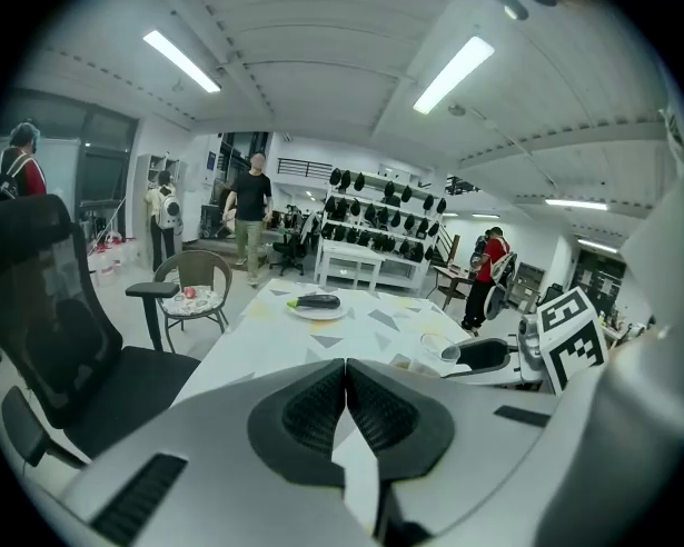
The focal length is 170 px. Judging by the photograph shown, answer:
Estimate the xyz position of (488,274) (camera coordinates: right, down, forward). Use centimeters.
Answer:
(185.2, 0.0, 172.9)

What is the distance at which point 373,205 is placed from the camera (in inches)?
94.16

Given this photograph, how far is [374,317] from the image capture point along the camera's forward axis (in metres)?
0.512

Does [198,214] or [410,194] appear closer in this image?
[410,194]

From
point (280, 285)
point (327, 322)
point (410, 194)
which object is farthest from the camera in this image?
point (410, 194)

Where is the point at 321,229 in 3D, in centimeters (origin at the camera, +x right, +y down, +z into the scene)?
(-29.6, -65.1, 243.8)

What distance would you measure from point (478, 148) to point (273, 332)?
3661 mm

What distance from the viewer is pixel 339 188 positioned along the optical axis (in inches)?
93.89

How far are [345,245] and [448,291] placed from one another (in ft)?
5.450

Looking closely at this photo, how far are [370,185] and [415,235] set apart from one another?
1127 mm

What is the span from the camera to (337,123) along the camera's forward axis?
2.450 metres

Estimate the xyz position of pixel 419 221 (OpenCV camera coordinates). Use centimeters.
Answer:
(129.3, -86.6, 259.6)

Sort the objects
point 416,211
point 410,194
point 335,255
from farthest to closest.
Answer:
1. point 416,211
2. point 410,194
3. point 335,255

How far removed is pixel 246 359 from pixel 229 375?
44 mm

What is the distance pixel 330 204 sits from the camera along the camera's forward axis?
235.5cm

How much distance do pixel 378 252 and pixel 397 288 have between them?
0.842 meters

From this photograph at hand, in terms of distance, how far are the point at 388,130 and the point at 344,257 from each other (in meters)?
2.630

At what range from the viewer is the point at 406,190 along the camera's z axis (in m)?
2.329

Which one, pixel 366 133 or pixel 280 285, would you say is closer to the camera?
pixel 280 285

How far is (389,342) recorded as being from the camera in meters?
0.401

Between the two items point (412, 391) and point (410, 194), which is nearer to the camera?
point (412, 391)

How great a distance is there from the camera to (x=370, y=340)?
0.398m

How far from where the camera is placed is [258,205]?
6.184 ft
